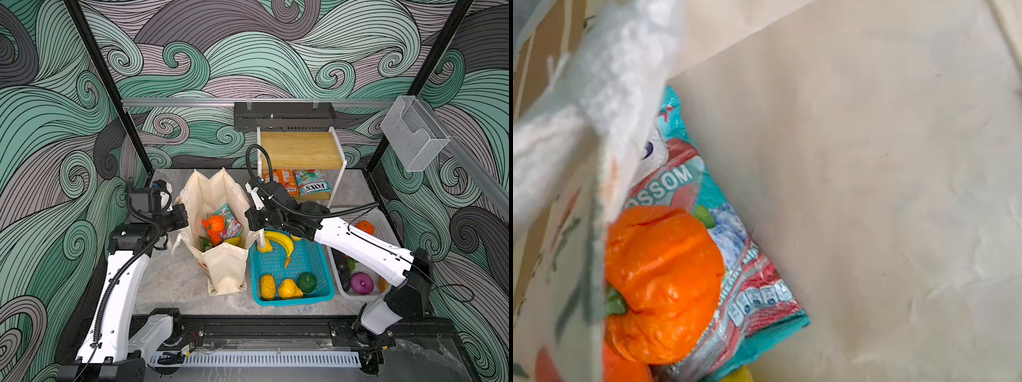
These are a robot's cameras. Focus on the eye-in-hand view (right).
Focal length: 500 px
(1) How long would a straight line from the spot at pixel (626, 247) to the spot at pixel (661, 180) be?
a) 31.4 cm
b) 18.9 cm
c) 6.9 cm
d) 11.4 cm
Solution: c
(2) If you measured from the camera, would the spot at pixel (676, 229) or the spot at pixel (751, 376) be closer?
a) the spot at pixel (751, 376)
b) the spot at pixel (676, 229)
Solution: b
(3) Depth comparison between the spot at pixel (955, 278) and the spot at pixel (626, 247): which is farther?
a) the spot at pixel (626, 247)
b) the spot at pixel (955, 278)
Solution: b
